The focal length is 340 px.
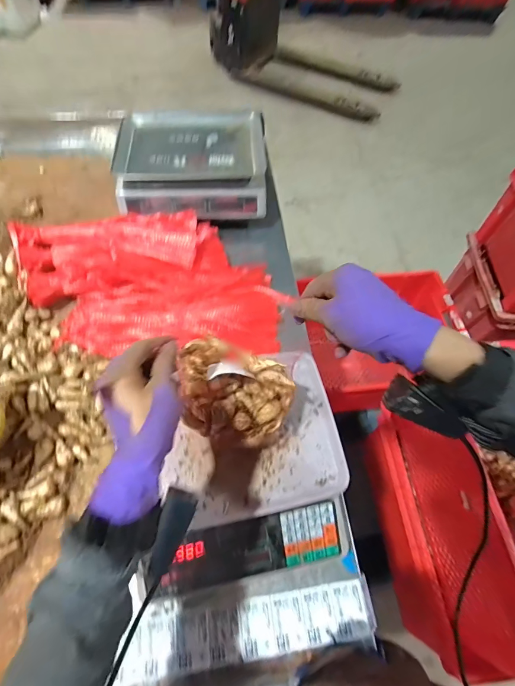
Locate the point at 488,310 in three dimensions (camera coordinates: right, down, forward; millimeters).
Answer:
(862, -123, 1265)

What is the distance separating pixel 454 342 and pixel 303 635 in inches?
17.50

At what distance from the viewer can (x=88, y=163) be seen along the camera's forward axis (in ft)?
3.057

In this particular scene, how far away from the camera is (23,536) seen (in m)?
0.485

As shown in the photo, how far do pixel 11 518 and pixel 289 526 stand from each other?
400 mm

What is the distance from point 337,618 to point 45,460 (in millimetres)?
486

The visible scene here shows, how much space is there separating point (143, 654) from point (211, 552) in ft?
0.492

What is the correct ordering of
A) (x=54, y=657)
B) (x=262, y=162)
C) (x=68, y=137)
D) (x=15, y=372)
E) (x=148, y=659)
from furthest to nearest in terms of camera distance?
(x=68, y=137) > (x=262, y=162) > (x=15, y=372) > (x=148, y=659) > (x=54, y=657)

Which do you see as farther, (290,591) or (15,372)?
(15,372)

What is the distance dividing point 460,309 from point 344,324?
4.912ft

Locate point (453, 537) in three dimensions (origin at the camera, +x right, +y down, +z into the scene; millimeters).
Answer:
(420, 417, 727)

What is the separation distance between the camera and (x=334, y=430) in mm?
488

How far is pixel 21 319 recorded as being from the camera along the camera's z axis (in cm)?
64.3

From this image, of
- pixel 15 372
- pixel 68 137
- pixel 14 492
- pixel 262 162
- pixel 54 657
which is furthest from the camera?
pixel 68 137

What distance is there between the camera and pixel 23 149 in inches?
38.08

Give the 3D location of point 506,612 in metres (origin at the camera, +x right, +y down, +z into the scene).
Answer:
(0.417, 0.452, 0.568)

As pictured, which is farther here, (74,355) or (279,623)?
(74,355)

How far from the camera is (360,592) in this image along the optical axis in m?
0.469

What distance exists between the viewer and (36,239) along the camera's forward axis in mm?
737

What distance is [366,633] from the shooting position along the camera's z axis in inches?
17.71

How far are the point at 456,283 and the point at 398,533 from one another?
1.140m

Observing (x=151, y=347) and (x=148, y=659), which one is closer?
(x=151, y=347)

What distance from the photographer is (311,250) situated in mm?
1941
